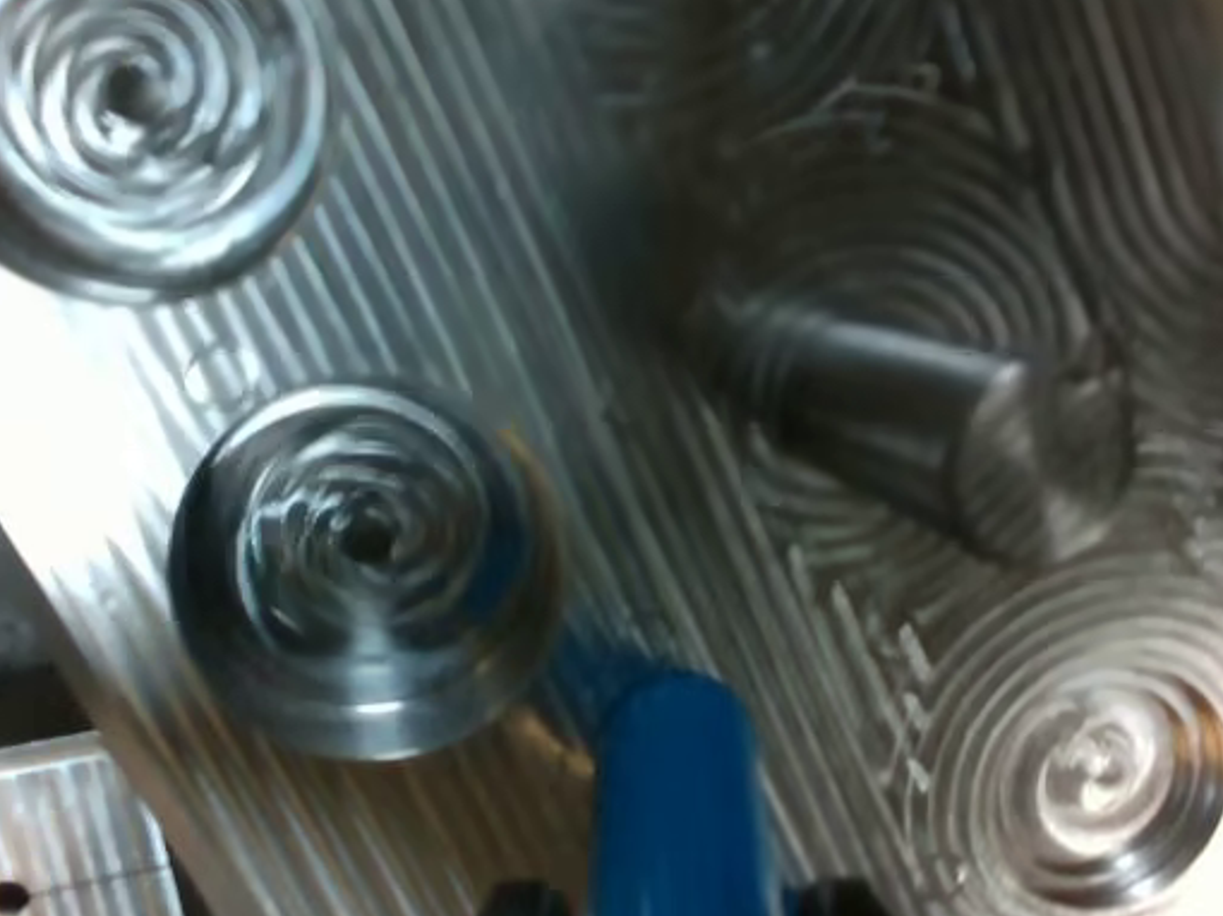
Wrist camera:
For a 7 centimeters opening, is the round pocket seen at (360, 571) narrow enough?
yes
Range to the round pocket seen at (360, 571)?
0.157 meters
